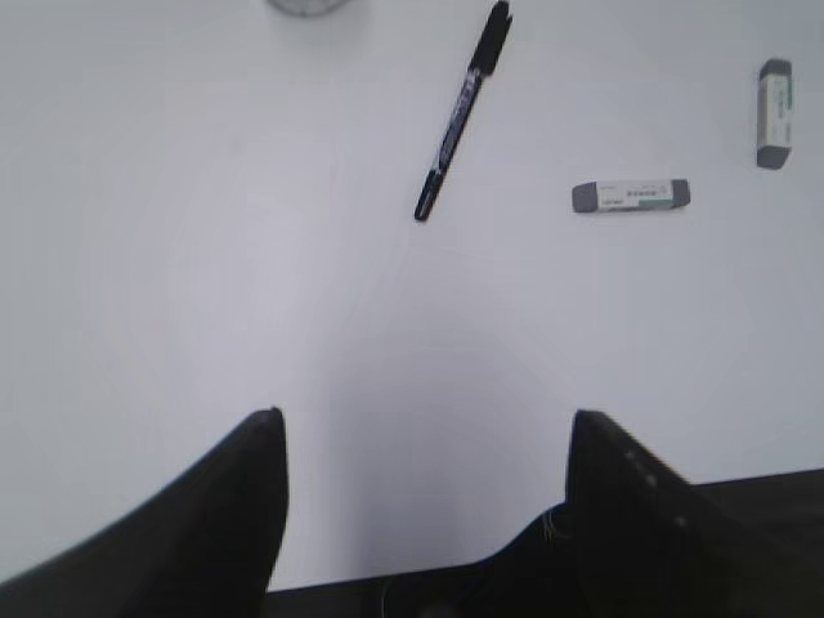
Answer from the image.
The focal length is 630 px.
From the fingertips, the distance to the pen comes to 11.7 in.
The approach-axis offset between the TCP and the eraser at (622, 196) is 10.0 in.
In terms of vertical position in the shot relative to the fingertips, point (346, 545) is further down.
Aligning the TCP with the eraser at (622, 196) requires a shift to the right.
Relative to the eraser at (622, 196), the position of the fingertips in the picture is lower.
